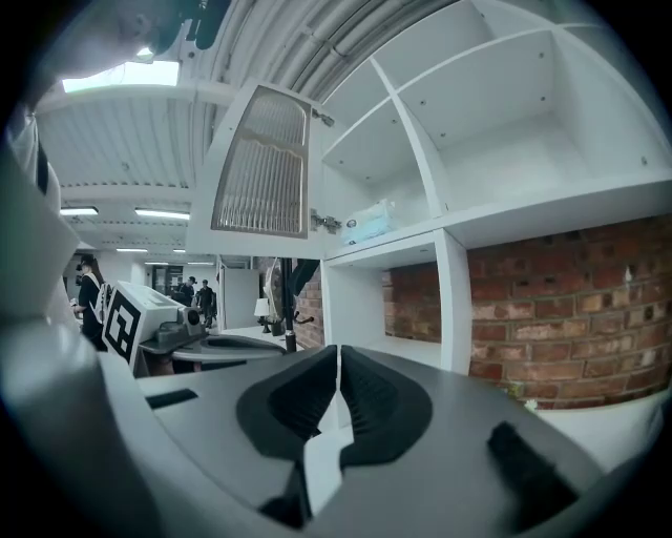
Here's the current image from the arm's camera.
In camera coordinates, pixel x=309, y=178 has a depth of 40.4 cm.
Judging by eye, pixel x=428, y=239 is 20.4 cm from the camera.
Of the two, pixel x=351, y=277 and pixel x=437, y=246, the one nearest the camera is pixel x=437, y=246.
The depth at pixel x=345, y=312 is 41.2 cm.
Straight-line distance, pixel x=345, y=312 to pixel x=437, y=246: 28.7 cm.
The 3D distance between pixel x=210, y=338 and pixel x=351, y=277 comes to 35.5 cm.
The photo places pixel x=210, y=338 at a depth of 14.2 cm.
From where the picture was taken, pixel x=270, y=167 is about 34.2 cm away.
